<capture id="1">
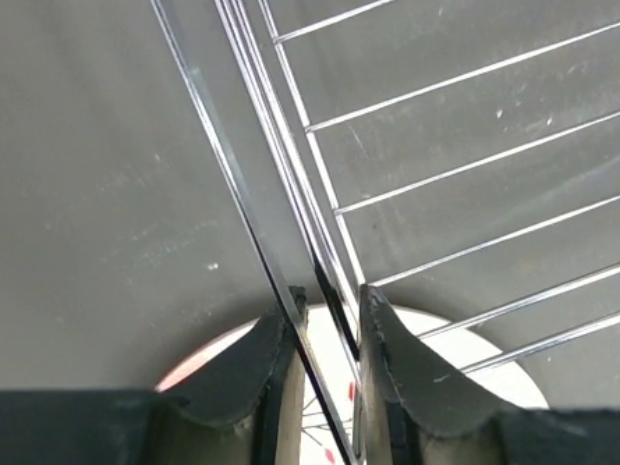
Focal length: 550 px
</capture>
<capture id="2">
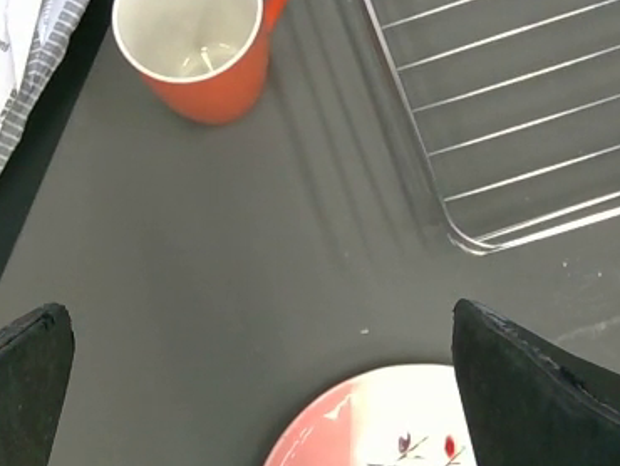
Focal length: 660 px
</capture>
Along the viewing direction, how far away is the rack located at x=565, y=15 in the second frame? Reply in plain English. It's about 44.5 centimeters away.
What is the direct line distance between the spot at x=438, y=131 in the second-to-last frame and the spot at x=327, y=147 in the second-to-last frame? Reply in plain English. Just about 4.4 centimeters.
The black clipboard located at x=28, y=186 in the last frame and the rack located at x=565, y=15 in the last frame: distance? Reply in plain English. Just about 37.9 centimeters.
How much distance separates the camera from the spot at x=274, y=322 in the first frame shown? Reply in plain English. Roughly 11.4 centimeters from the viewpoint.
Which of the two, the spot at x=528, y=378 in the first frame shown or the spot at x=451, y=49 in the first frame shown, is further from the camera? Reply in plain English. Looks like the spot at x=528, y=378 in the first frame shown.
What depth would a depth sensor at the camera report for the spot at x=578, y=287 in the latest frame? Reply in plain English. 41.4 centimeters or so.
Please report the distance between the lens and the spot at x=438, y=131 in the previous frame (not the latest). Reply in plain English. Looks like 21.3 centimeters.
